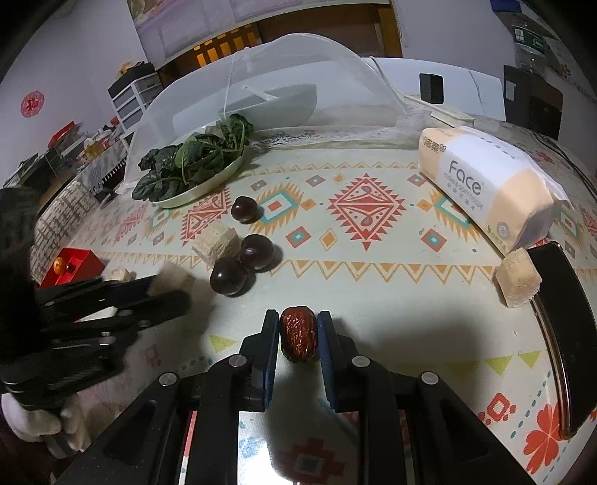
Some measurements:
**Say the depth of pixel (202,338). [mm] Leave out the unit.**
149

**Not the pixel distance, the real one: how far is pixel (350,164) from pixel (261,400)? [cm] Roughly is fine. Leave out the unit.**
26

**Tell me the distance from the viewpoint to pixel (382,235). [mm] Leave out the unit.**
172

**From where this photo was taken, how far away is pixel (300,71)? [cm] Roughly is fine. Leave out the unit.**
29

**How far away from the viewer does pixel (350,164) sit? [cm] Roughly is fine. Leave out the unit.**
25

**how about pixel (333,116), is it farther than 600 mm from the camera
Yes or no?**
no

